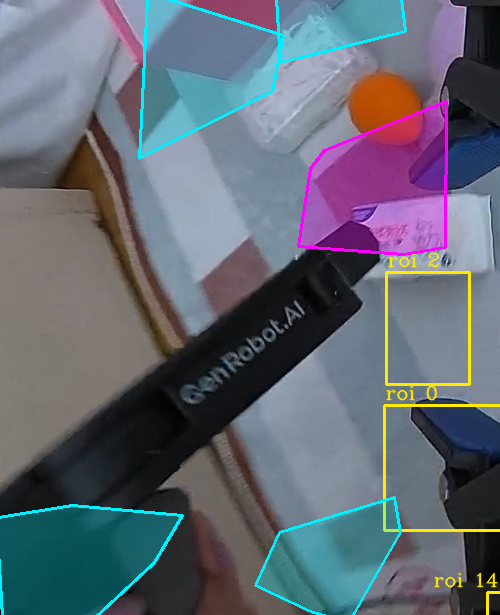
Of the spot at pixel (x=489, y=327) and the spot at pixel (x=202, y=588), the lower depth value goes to the spot at pixel (x=202, y=588).
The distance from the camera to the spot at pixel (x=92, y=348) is 41.4 cm.
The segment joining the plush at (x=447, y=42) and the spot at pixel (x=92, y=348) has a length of 33.8 cm.
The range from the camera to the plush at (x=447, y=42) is 23.7 cm.
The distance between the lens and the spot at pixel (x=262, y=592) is 38.3 cm.
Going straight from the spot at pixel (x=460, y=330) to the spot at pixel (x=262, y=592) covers 26.5 cm.
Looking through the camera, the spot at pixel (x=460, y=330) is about 28.8 cm away.
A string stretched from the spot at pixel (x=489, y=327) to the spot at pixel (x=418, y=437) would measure 8.4 cm.
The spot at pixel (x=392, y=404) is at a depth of 32.1 cm.
